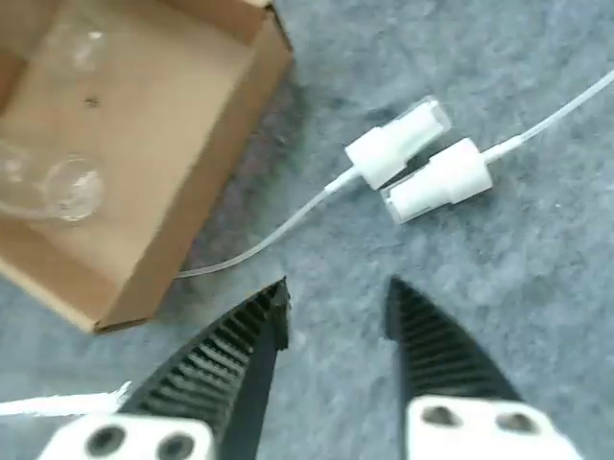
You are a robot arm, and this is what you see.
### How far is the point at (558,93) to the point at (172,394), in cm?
about 18.9 centimeters

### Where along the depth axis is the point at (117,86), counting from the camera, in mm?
about 235 millimeters

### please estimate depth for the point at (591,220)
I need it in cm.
about 17.7 centimeters

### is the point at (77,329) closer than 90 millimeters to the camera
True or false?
false

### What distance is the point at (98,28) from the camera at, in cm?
about 24.1 centimeters

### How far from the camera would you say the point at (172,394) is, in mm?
about 87 millimeters

